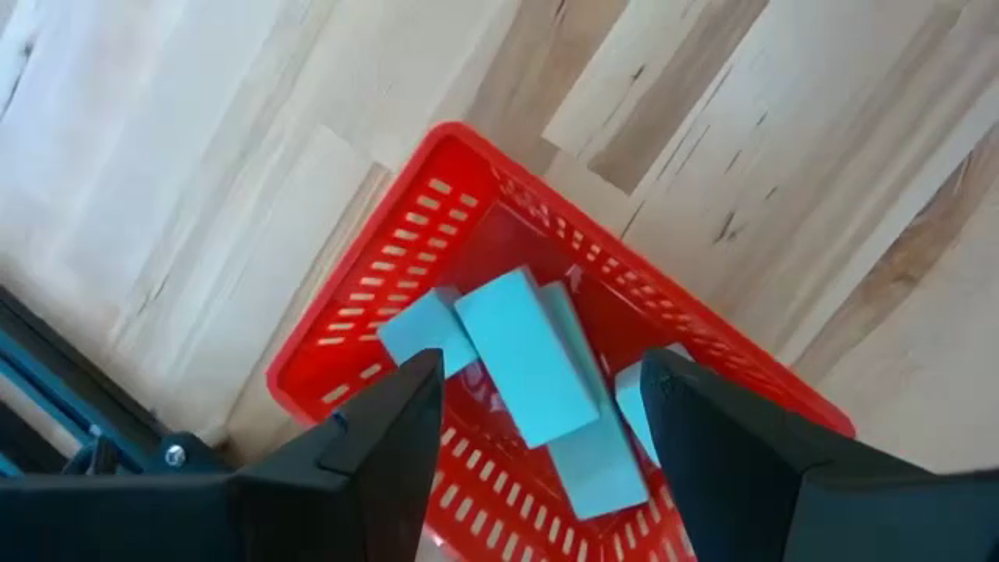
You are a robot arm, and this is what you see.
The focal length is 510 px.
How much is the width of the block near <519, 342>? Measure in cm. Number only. 2.8
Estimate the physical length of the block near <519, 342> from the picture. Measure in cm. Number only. 6.0
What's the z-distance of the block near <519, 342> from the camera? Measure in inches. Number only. 7.1
